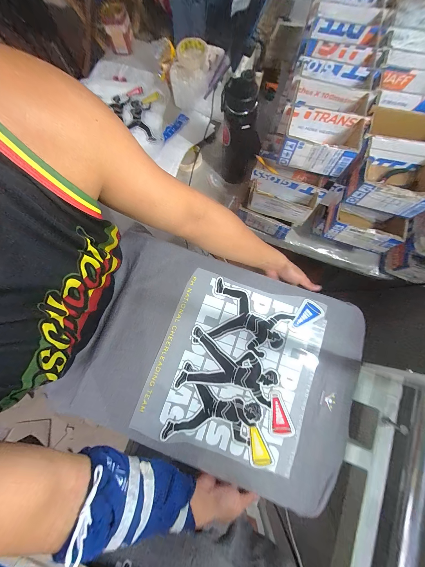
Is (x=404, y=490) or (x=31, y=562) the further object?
(x=404, y=490)

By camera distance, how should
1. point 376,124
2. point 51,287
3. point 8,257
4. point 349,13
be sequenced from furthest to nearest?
1. point 349,13
2. point 376,124
3. point 51,287
4. point 8,257

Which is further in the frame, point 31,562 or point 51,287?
point 31,562

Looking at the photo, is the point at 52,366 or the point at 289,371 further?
the point at 289,371

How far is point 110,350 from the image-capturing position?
0.452 meters

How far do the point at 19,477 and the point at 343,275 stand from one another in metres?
0.860

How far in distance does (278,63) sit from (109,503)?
117.1cm

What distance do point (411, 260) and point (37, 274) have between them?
2.889ft

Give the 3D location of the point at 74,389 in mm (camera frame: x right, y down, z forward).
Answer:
(-289, 221, 433)

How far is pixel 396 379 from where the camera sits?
53.8 cm

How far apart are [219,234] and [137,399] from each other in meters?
0.380

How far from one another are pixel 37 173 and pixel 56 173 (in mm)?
14

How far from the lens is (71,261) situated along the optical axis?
0.782 feet

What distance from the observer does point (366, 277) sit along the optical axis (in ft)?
2.228

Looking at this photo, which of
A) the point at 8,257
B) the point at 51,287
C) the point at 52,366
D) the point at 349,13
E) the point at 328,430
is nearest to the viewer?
the point at 8,257

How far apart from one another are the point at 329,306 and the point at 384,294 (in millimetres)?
343

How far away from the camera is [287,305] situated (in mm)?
469

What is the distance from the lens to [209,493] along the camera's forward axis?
0.378 m

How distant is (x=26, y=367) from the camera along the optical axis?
23.8 centimetres

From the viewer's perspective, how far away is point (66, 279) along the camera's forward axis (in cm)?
24.7

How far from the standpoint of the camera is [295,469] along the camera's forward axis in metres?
0.400

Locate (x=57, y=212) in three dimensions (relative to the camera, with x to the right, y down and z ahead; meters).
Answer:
(-0.152, -0.070, 0.203)

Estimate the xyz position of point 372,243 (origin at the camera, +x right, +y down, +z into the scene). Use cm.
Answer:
(39.7, -9.9, 51.4)
